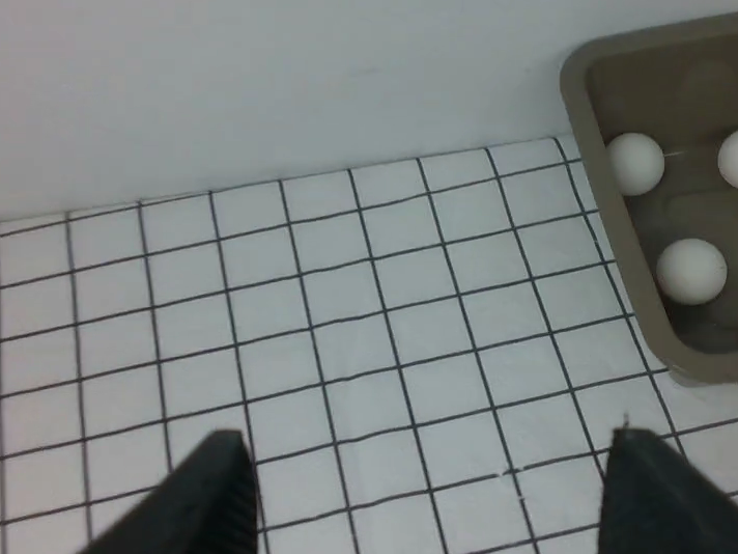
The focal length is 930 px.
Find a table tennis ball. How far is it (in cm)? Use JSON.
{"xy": [690, 266], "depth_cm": 57.2}
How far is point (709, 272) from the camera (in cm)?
57.1
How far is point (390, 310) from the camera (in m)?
0.614
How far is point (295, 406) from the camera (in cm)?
57.9
